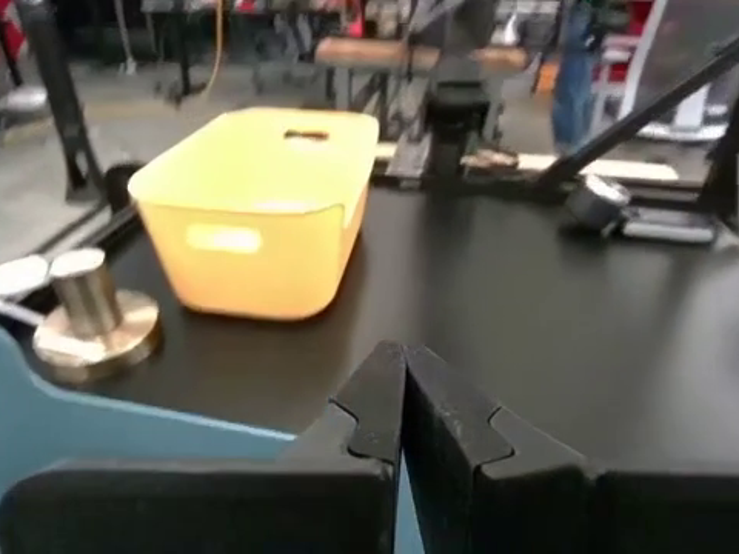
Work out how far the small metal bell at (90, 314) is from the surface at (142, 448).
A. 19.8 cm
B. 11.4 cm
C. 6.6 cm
A
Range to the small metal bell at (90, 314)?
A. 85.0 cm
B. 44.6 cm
B
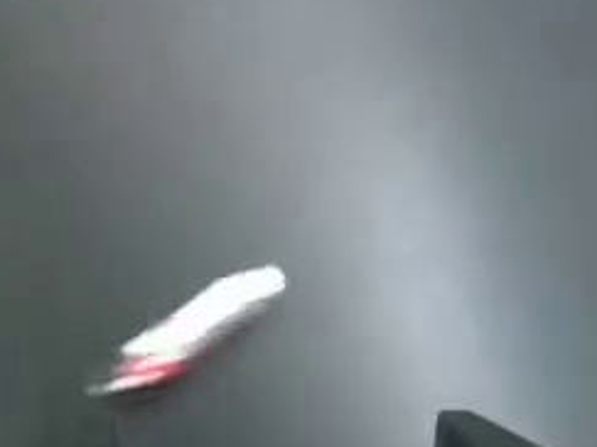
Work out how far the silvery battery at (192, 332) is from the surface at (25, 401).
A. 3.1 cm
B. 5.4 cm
B
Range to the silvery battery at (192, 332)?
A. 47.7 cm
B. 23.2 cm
B
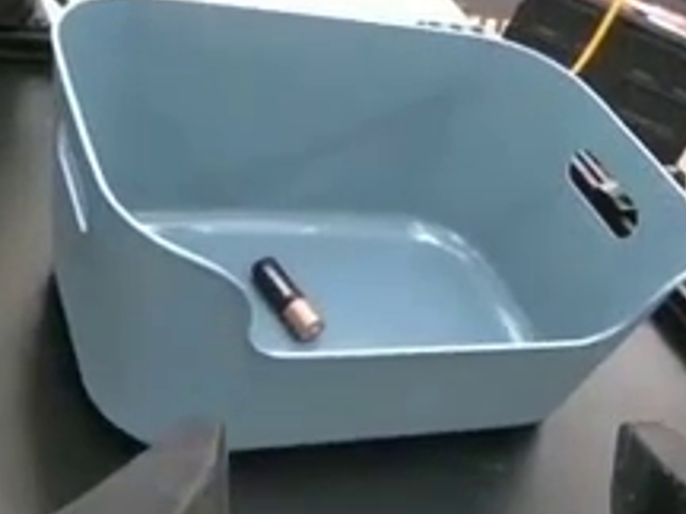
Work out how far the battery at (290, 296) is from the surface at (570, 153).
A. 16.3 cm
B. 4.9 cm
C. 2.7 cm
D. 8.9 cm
A
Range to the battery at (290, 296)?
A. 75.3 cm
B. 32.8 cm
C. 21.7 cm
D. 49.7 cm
D
